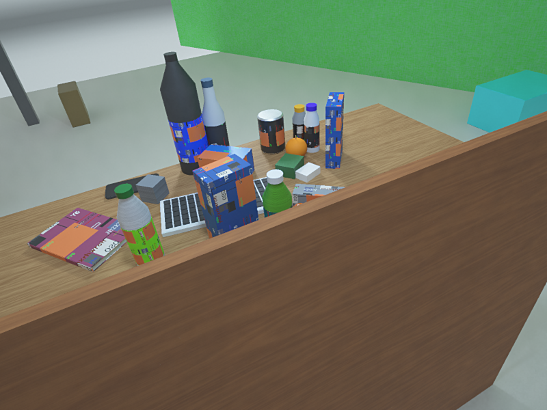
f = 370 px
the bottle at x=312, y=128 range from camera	1.02 m
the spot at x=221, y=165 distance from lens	0.71 m
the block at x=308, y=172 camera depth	0.95 m
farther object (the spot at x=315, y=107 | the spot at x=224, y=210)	the spot at x=315, y=107
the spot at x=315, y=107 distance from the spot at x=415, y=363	0.67 m
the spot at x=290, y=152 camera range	1.02 m
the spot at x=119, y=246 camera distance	0.80 m
